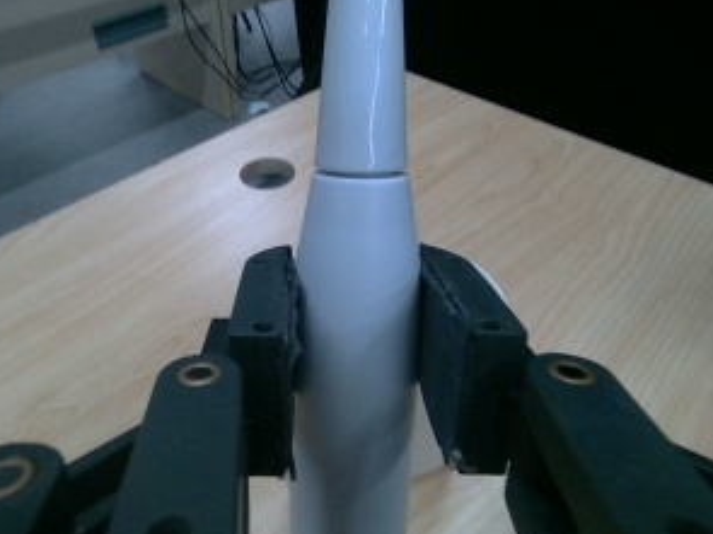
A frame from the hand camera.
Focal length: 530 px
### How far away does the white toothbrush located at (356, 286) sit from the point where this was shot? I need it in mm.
The white toothbrush located at (356, 286) sits about 92 mm away.

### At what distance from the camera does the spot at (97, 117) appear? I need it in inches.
68.1 in or so.

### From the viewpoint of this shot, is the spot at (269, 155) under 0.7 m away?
yes

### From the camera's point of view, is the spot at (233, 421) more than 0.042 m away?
yes

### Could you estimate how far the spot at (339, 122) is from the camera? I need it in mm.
The spot at (339, 122) sits about 90 mm away.

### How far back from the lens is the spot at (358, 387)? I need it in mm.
The depth is 96 mm.

